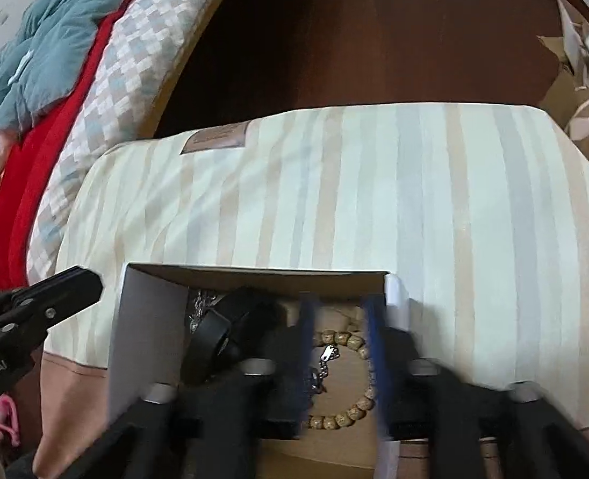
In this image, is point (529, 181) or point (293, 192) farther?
point (293, 192)

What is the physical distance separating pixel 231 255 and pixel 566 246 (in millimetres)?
240

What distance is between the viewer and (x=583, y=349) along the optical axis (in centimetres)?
13.6

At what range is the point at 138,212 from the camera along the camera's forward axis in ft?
1.039

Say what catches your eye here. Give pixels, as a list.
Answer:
- bead bracelet (343, 417)

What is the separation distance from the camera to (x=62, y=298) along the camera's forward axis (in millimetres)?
136

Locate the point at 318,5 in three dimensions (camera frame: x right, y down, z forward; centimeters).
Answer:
(6.3, -91.0, 105.9)

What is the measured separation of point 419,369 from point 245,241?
194 millimetres

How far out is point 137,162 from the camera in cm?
35.7

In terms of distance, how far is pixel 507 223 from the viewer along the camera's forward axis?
17.9 cm

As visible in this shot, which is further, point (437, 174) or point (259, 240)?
point (259, 240)

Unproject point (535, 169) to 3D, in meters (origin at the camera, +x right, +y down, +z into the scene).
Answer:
(0.160, -0.045, 0.175)

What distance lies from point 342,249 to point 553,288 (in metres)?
0.143

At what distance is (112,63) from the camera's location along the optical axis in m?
0.482

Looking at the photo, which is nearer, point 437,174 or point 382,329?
point 382,329

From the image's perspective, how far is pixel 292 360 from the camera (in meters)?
0.090

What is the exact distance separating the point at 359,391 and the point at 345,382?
0.034ft

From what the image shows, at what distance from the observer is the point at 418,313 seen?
0.190 metres
